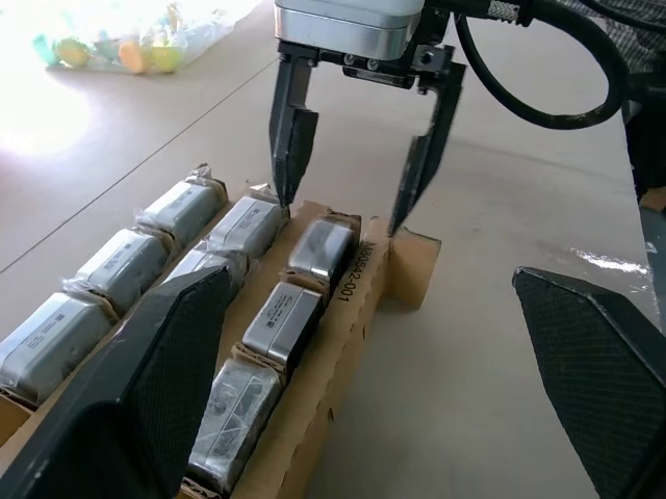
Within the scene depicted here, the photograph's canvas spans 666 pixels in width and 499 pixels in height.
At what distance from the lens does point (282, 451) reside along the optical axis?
0.149 m

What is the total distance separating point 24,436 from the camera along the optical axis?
154mm

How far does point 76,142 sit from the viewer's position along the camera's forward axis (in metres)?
0.363

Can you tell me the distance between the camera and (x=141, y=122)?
1.274 feet

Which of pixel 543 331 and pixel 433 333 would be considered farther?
pixel 433 333

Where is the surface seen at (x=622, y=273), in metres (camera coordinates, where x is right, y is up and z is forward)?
(0.183, -0.015, 0.254)

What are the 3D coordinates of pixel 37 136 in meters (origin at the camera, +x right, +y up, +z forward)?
(-0.270, 0.105, 0.370)

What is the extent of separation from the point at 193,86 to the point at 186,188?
0.819 feet

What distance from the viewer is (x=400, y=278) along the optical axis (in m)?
0.233

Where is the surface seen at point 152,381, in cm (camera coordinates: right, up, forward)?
(-2.7, -2.0, 6.2)

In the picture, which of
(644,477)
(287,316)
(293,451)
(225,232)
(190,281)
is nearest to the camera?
(644,477)

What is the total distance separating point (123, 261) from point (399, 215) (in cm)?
14.0

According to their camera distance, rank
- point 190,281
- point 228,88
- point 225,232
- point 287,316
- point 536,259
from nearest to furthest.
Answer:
point 190,281 → point 287,316 → point 225,232 → point 536,259 → point 228,88

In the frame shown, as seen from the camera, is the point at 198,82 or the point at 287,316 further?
the point at 198,82

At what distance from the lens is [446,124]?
0.179 metres

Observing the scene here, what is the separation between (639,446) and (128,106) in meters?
0.466

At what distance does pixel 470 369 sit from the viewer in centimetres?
21.2

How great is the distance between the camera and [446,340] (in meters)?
0.224

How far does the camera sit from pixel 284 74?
190 mm

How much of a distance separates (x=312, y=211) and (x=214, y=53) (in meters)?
0.360

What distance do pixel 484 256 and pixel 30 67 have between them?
55.0 cm

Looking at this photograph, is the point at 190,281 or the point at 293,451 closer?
the point at 190,281

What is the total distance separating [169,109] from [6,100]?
178 mm
